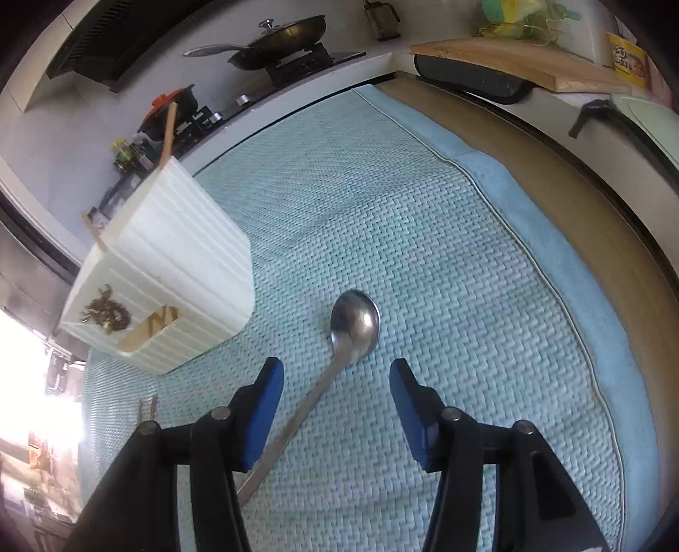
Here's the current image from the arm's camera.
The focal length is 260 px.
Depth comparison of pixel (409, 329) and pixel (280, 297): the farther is pixel (280, 297).
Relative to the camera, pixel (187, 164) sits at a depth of 49.2 cm.
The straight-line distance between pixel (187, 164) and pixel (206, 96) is 60.3 cm.
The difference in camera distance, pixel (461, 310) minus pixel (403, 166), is -8.7 cm.
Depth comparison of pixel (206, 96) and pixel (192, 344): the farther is pixel (206, 96).
